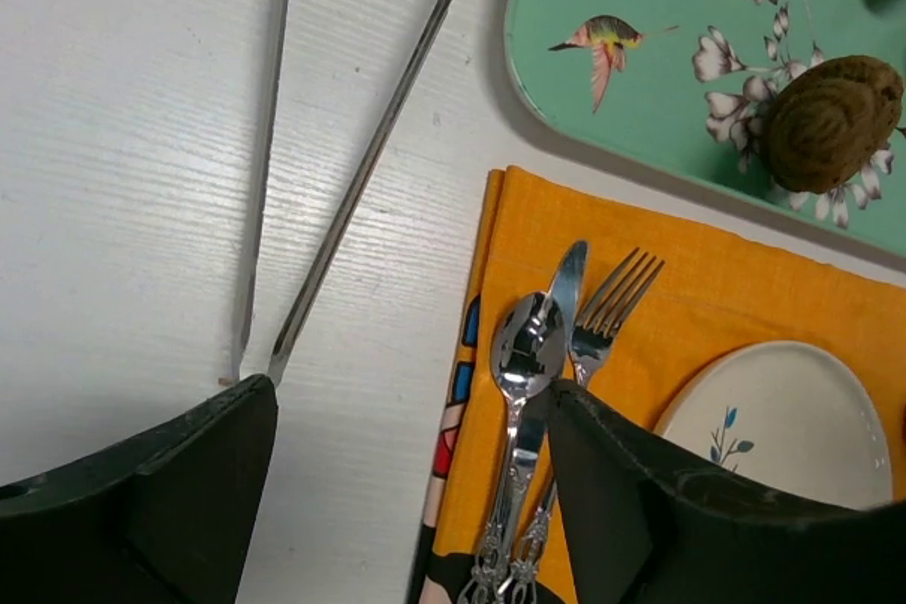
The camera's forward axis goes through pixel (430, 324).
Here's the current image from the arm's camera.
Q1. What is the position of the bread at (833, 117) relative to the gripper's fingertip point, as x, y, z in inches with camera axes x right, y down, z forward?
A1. [8.3, -4.8, 5.7]

